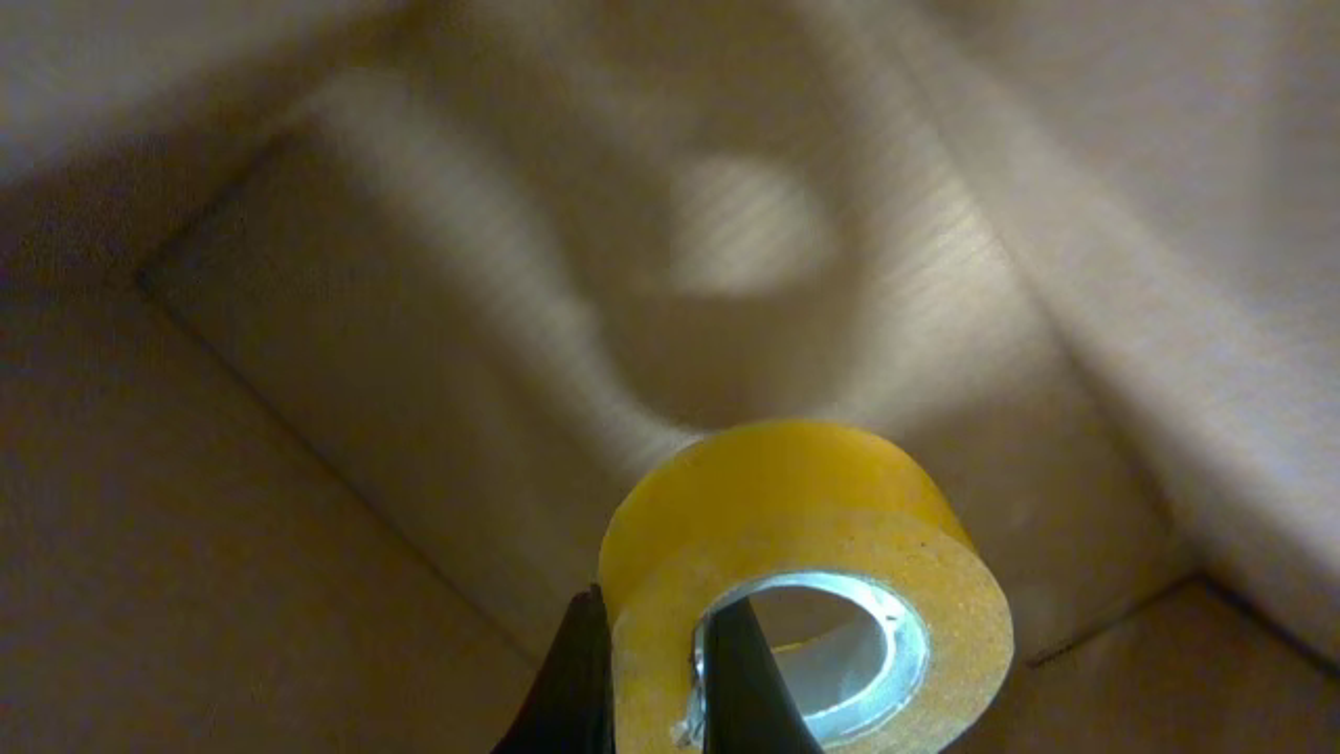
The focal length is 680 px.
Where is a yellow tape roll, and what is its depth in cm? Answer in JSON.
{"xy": [792, 503], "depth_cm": 7.6}
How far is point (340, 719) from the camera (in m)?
0.111
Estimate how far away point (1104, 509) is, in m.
0.143
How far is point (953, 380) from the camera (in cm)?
13.3
